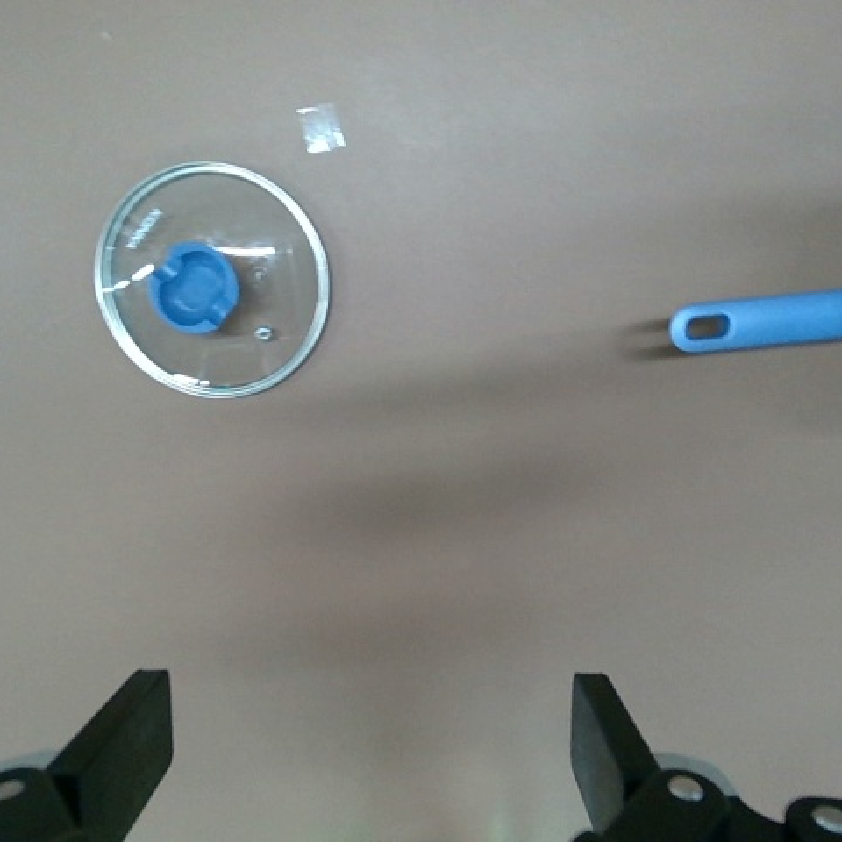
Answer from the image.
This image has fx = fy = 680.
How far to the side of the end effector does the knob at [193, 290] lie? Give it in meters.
0.143 m to the left
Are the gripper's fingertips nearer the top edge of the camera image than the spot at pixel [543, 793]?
yes
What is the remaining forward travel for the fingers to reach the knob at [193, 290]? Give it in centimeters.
30.9 cm
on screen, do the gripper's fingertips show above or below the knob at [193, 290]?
below
